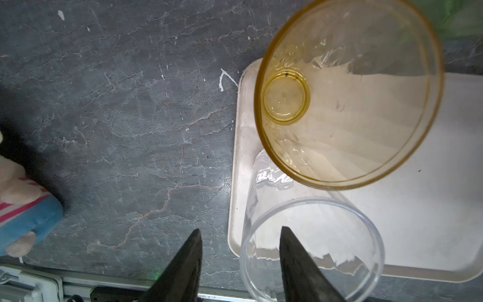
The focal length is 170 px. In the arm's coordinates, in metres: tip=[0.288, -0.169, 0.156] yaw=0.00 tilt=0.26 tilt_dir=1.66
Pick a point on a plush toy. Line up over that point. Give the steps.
Plush toy: at (41, 204)
Where the gripper would land: (241, 233)
Error right in the image ≈ -0.272 m
Error up in the image ≈ -0.053 m (measured in the arm's xy plane; from this camera angle, the point appears above the landing spot)
Image right, in the arm's axes = (cos(yaw), sin(yaw)) = (cos(0.00), sin(0.00)) = (1.000, 0.000)
Image up, in the arm's axes = (-sin(yaw), cos(yaw)) = (0.000, 1.000)
Move = error right × image right + error up × image up = -0.272 × (1.000, 0.000) + (-0.053) × (0.000, 1.000) = (-0.272, -0.053) m
Goal = tip + move = (0.288, -0.169) + (-0.272, -0.053) = (0.016, -0.222) m
Length of the move = √((-0.272)² + (-0.053)²) = 0.277 m
Lined up before moving (within 0.02 m)? 0.277 ≥ 0.02, so no
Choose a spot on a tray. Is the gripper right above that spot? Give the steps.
Tray: at (423, 205)
Where the gripper would land: (241, 233)
Error right in the image ≈ 0.254 m
Error up in the image ≈ -0.061 m (measured in the arm's xy plane; from this camera angle, the point appears above the landing spot)
Image right, in the arm's axes = (cos(yaw), sin(yaw)) = (cos(0.00), sin(0.00)) = (1.000, 0.000)
Image up, in the arm's axes = (-sin(yaw), cos(yaw)) = (0.000, 1.000)
Move = error right × image right + error up × image up = 0.254 × (1.000, 0.000) + (-0.061) × (0.000, 1.000) = (0.254, -0.061) m
Goal = tip + move = (0.288, -0.169) + (0.254, -0.061) = (0.542, -0.230) m
Length of the move = √(0.254² + (-0.061)²) = 0.261 m
Lined up (within 0.02 m)? 0.261 ≥ 0.02, so no
